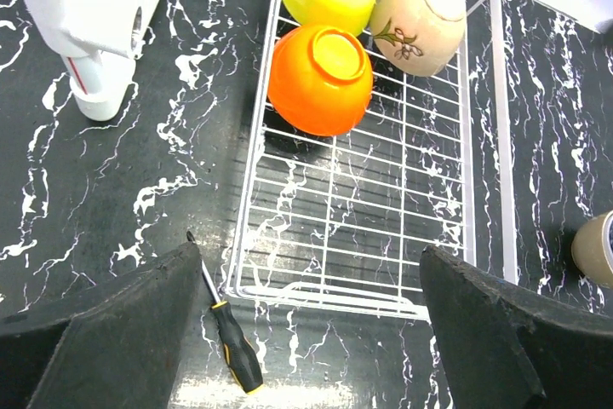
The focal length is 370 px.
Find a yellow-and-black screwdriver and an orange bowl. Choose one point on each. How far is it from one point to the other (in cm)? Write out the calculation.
Yellow-and-black screwdriver: pixel (240, 355), depth ≈ 32.2 cm
Orange bowl: pixel (320, 77), depth ≈ 33.0 cm
Offset in the image plane ≈ 25.7 cm
Depth offset = 33.0 − 32.2 = 0.8 cm
Straight-line distance = √(offset in the image plane² + depth offset²) = √(25.7² + 0.8²) = 25.7 cm
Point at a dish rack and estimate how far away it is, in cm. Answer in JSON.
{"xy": [355, 198], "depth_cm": 42.6}
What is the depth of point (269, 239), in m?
0.378
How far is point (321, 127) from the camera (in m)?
0.359
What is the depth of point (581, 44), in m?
0.676
